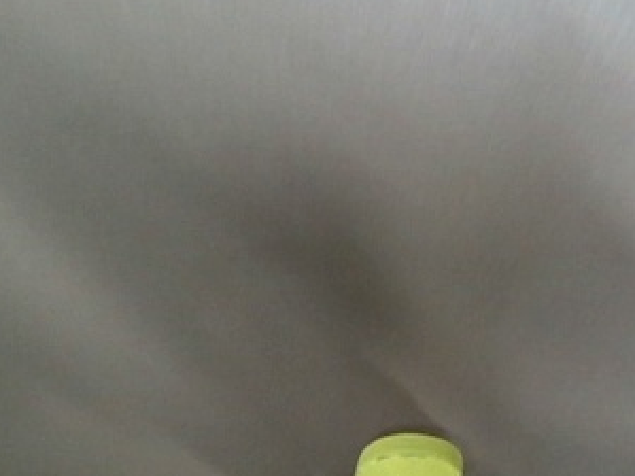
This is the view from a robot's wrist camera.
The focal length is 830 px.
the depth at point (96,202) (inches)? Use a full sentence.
The picture puts point (96,202) at a depth of 6.5 in.
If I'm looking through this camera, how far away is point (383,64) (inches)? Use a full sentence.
Point (383,64) lies at roughly 5.9 in from the camera.
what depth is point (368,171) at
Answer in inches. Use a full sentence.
Seen from the camera, point (368,171) lies at a depth of 6.1 in.
